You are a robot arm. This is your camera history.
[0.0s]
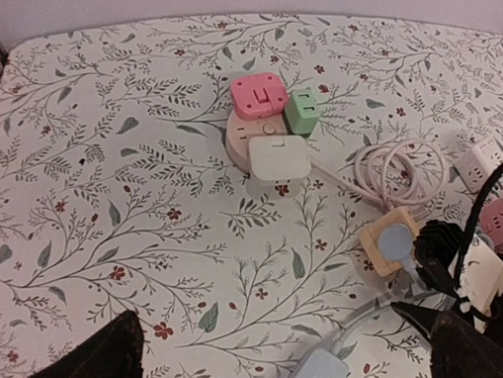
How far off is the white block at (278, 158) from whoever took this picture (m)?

0.363 meters

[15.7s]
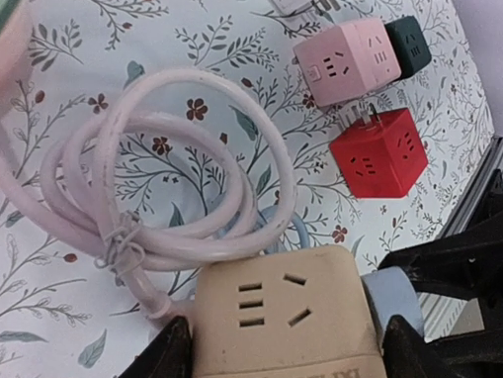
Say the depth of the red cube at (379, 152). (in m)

0.263 meters

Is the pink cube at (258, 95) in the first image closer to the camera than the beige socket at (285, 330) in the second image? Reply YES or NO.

NO

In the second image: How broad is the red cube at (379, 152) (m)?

0.078 meters

